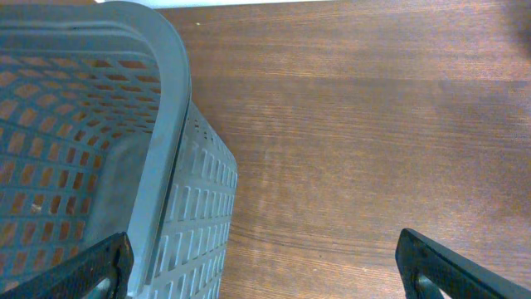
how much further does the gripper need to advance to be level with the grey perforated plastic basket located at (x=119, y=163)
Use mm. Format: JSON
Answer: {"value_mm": 325}
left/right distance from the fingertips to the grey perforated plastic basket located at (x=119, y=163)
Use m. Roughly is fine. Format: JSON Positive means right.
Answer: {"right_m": -0.25}
